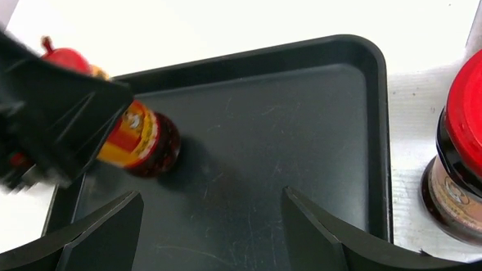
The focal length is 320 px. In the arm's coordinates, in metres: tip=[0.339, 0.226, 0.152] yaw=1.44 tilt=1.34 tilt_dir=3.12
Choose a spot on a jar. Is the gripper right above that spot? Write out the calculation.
Jar: pixel (462, 136)
Going straight down, the gripper lands at: (290, 242)
Offset right in the picture ≈ 0.101 m
Offset up in the picture ≈ 0.007 m
Picture right, in the arm's axes = (cos(yaw), sin(yaw)) = (cos(1.44), sin(1.44)) = (0.130, 0.991)
Picture up, in the arm's axes = (-sin(yaw), cos(yaw)) = (-0.991, 0.130)
Move = offset right × picture right + offset up × picture up = 0.101 × (0.130, 0.991) + 0.007 × (-0.991, 0.130) = (0.006, 0.101) m
Target = tip + move = (0.339, 0.226) + (0.006, 0.101) = (0.345, 0.327) m
Distance to move = √(0.006² + 0.101²) = 0.101 m
Lined up (within 0.02 m)? 0.101 ≥ 0.02, so no
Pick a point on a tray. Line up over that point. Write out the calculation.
Tray: pixel (272, 119)
Going straight down, the gripper lands at: (290, 242)
Offset right in the picture ≈ -0.004 m
Offset up in the picture ≈ 0.112 m
Picture right, in the arm's axes = (cos(yaw), sin(yaw)) = (cos(1.44), sin(1.44)) = (0.130, 0.991)
Picture up, in the arm's axes = (-sin(yaw), cos(yaw)) = (-0.991, 0.130)
Move = offset right × picture right + offset up × picture up = -0.004 × (0.130, 0.991) + 0.112 × (-0.991, 0.130) = (-0.112, 0.011) m
Target = tip + move = (0.339, 0.226) + (-0.112, 0.011) = (0.227, 0.237) m
Distance to move = √((-0.112)² + 0.011²) = 0.113 m
Lined up already (within 0.02 m)? 0.113 ≥ 0.02, so no
